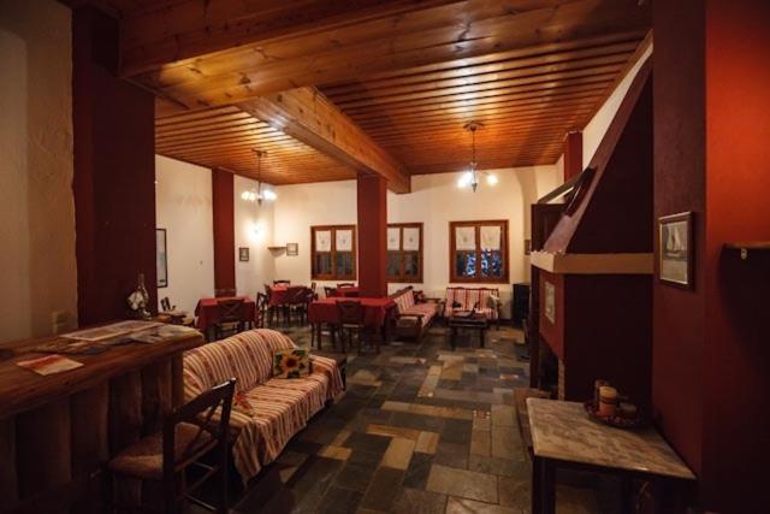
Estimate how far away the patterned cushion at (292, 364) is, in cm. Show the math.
Edge pixels: (273, 363), (311, 363)
Real span ≈ 37.9 cm
Apparent span = 311 − 273 = 38 px
Focal length ≈ 340 px
Distance = focal length × real span ÷ apparent span = 340 × 37.9 ÷ 38 = 339.1 cm
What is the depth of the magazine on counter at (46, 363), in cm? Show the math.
Edge pixels: (16, 362), (83, 364)
Real span ≈ 28.3 cm
Apparent span = √((83 − 16)² + (364 − 362)²) = 67 px
Distance = focal length × real span ÷ apparent span = 340 × 28.3 ÷ 67 = 143.6 cm
